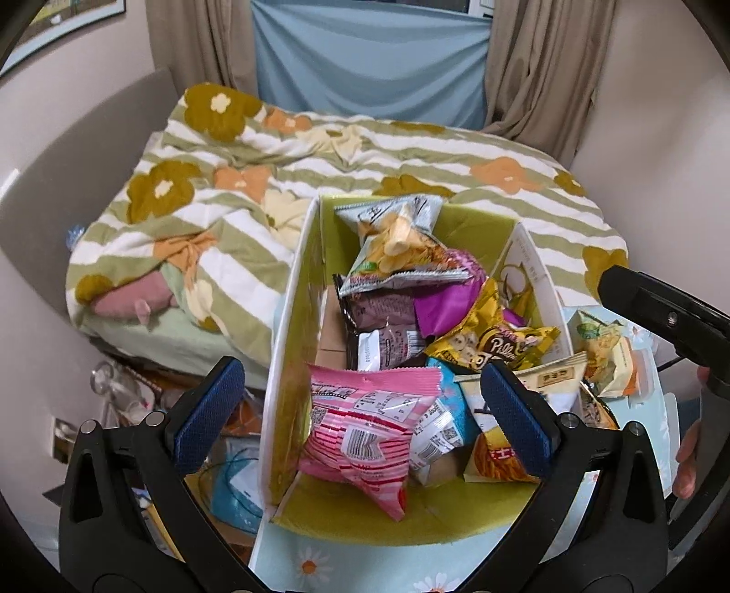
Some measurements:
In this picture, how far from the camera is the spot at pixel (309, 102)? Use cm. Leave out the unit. 126.0
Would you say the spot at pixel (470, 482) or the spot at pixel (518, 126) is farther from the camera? spot at pixel (518, 126)
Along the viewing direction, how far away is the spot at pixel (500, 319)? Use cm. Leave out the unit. 21.3
